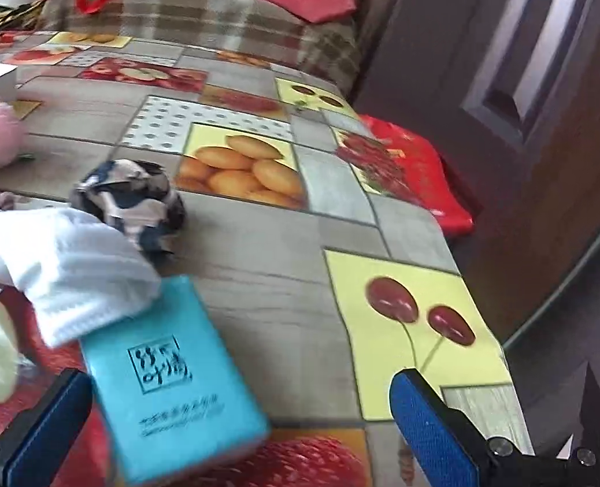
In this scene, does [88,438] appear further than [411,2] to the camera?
No

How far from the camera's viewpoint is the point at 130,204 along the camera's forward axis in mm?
157

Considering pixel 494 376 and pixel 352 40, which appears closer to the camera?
pixel 494 376

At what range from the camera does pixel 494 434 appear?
0.162 m

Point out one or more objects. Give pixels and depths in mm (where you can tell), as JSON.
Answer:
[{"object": "teal tissue pack", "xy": [176, 391], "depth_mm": 100}, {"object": "black-and-white patterned ball", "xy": [129, 200], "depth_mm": 158}, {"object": "red bag", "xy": [413, 171]}, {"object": "white glove", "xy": [71, 270], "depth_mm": 97}]

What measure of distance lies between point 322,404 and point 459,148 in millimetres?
679

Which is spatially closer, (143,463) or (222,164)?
(143,463)

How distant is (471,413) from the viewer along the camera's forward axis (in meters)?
0.169

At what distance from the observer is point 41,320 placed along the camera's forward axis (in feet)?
0.305

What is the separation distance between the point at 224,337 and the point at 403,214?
0.212m

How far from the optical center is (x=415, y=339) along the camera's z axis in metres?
0.200

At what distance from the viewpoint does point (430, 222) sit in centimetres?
32.0

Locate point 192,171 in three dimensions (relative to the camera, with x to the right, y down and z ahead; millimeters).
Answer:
(-79, -55, 256)

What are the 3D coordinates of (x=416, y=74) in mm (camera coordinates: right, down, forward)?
(282, -389, 733)

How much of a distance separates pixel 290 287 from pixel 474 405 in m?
0.131

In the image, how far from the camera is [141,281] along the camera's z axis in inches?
4.51

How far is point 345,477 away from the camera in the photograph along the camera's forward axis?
123mm

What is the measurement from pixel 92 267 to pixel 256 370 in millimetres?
84
